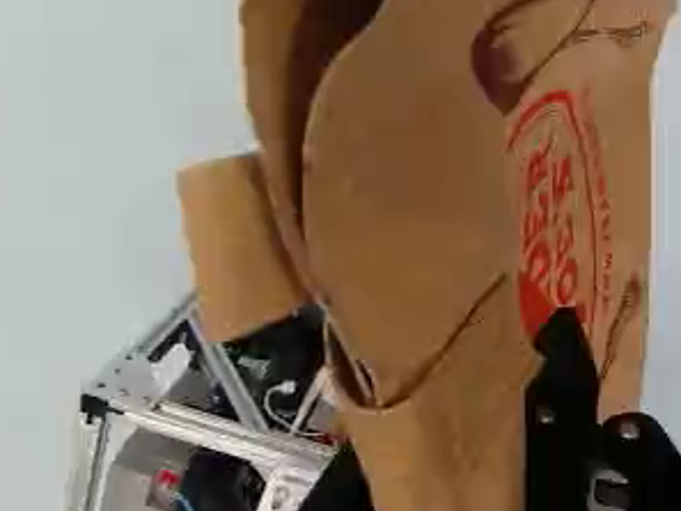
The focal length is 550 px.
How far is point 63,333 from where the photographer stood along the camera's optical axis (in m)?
1.354

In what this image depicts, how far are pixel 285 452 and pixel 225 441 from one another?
5.4 cm

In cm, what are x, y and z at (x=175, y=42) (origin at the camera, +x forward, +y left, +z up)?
(102.1, 27.2, 36.6)

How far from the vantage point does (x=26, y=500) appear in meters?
1.608

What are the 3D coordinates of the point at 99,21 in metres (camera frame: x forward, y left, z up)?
(1.041, 0.394, 0.399)

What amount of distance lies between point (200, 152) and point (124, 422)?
23.65 inches

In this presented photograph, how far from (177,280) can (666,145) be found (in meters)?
0.967

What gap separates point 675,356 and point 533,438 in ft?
3.650

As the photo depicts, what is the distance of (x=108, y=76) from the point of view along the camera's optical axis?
108.1 centimetres

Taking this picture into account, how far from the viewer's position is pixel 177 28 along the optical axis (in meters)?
1.009

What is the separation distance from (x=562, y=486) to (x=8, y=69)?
48.83 inches

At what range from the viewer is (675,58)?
783 mm

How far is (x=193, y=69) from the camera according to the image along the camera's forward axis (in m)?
1.033

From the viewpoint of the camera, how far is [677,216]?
0.895m

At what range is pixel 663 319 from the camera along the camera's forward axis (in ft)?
3.234

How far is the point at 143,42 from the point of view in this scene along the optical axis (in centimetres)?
103.6

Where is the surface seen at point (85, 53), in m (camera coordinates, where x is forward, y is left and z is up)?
(1.073, 0.423, 0.352)

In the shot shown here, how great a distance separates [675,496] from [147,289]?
123.6cm
